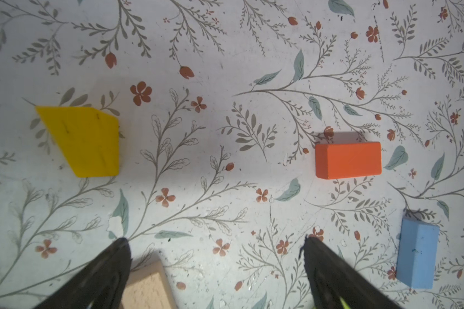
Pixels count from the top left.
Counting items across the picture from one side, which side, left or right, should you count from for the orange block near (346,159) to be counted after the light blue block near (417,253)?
right

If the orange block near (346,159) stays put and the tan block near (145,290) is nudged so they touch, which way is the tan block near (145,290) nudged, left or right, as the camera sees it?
right

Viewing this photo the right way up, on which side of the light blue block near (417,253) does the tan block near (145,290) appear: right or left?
left

